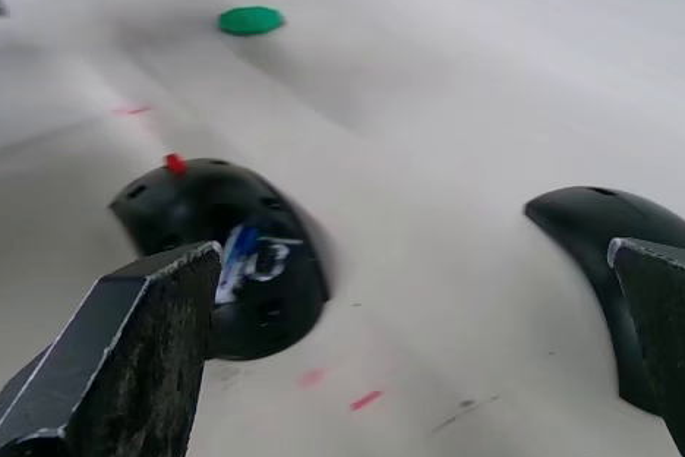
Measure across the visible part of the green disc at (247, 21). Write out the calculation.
Real size: about 5.0 cm
Opposite edges: (218, 21), (284, 21)
Apparent size = 284 - 218 = 66 px
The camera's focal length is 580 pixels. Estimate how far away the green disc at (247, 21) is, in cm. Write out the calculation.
Depth = focal length * real size / apparent size = 580 * 5.0 / 66 = 43.9 cm
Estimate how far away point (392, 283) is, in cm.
22.4
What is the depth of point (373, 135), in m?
0.31
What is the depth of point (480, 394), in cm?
18.4
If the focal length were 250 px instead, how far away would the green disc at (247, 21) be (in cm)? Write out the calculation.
Depth = focal length * real size / apparent size = 250 * 5.0 / 66 = 18.9 cm
